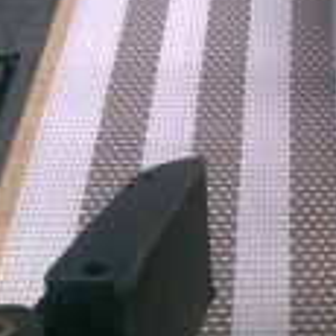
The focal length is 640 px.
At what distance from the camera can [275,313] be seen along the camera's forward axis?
12.4 cm

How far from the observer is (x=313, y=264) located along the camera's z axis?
128 millimetres

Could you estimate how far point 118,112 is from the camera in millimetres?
162

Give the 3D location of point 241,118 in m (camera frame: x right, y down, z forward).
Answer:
(0.018, -0.012, 0.154)

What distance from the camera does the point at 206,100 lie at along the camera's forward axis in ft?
0.521

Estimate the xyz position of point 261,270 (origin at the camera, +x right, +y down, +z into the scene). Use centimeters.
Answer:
(1.9, 2.1, 13.0)

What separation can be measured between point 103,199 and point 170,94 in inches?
1.27

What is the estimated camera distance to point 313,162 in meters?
0.143

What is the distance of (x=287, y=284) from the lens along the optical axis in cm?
12.7

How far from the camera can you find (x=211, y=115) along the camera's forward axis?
15.6 centimetres

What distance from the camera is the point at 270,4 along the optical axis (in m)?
0.175

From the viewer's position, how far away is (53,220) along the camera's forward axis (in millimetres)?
147

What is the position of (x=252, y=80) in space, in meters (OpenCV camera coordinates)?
(0.021, -0.022, 0.160)

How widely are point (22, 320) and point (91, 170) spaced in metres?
0.086
